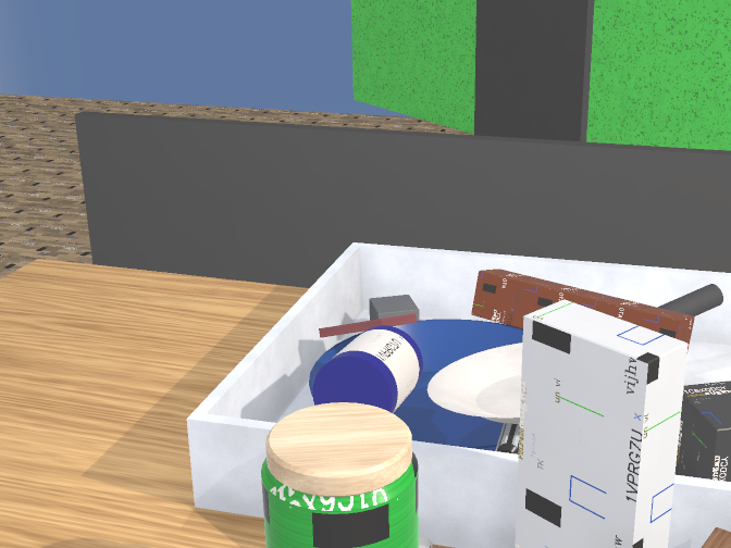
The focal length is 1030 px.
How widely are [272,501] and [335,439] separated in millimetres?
47

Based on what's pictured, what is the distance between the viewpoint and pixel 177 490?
79.9cm

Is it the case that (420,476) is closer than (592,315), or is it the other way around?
(592,315)

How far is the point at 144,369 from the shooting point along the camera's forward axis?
1.000m

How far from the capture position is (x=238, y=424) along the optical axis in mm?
741

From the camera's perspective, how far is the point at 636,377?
21.79 inches

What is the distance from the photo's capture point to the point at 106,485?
80.9 centimetres

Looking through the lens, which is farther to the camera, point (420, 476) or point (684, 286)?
point (684, 286)

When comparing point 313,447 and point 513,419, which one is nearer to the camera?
point 313,447

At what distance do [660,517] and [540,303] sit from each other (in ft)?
1.171

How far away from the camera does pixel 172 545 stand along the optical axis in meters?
0.733

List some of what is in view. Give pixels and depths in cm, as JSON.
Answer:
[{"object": "tile", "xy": [367, 325], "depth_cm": 89.3}, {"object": "jar", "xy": [341, 480], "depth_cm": 53.8}, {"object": "bottle", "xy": [371, 370], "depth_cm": 75.5}]

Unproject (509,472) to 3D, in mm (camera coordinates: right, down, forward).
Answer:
(96, 133, 688)

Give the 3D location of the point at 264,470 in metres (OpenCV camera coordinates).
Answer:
(-0.056, 0.109, 0.576)

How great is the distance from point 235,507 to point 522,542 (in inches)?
8.82

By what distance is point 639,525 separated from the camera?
0.585 meters

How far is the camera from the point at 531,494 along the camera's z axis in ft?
2.105

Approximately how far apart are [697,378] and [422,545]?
0.374m
